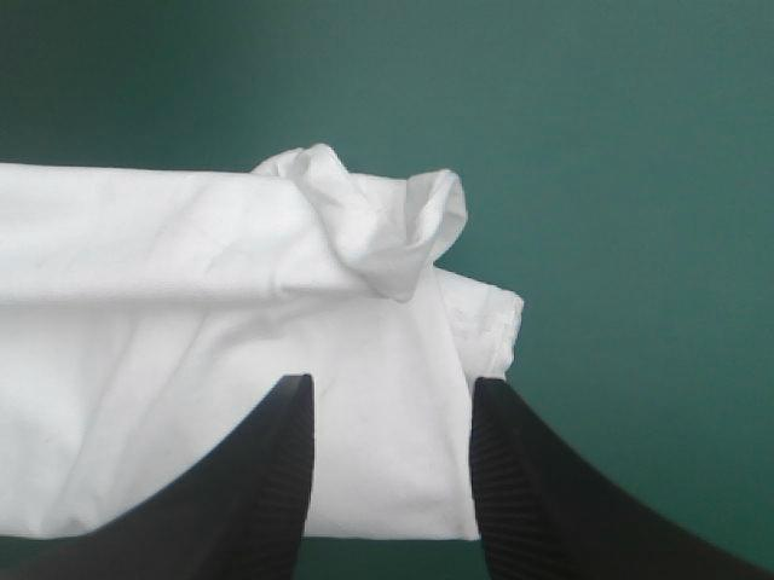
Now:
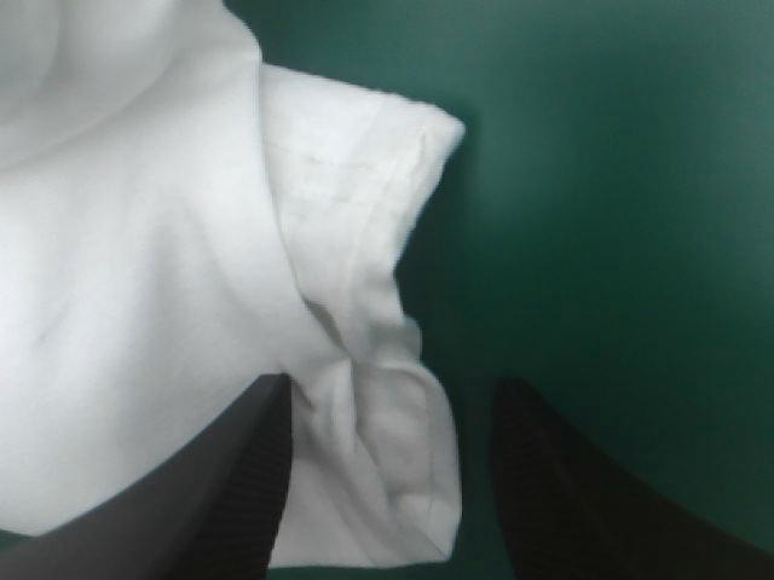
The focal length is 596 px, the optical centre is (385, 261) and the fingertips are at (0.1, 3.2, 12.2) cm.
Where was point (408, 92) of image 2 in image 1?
[499, 285]
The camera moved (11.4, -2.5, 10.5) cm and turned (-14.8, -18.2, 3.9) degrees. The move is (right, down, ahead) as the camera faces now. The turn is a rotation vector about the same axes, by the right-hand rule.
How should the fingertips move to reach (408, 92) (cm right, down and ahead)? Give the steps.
Same point in image 1: (499, 285)
Lens distortion: small
With the camera's turn undone = (499, 285) rotated by (14.8, 18.2, -3.9) degrees = (719, 104)
Disparity in x = 719 - 408 = 311 px
Pixels from centre = 719 - 385 = 334 px
Depth = (focal length * move right - pixels from centre * move ahead) / disparity = (596 * 11.4 - 334 * 10.5) / 311 = (6794.4 - 3507) / 311 = 3287.4 / 311 = 10.6 cm
Right of the camera = (x - centre x) * depth / focal length = (408 - 385) * 10.6 / 596 = 0.4 cm
Down from the camera = (y - centre y) * depth / focal length = (92 - 261) * 10.6 / 596 = -3.0 cm
Offset = (right, down, depth) - fingertips = (0.4, -3.0, 10.6) - (0.1, 3.2, 12.2) = (0.3, -6.2, -1.6) cm
Would closing now pinch that exact spot? no
